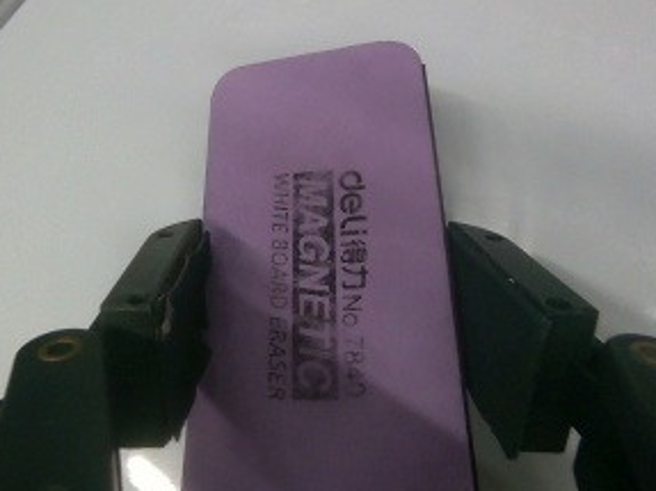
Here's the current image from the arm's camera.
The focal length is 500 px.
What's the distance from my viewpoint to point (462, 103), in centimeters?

Roughly 13.8 centimeters

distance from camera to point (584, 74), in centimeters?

Roughly 13.5 centimeters

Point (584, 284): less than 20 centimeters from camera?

Yes

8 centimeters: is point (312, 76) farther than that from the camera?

Yes

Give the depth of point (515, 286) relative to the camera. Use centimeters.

Roughly 7.5 centimeters

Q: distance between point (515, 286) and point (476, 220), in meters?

Roughly 0.054 meters

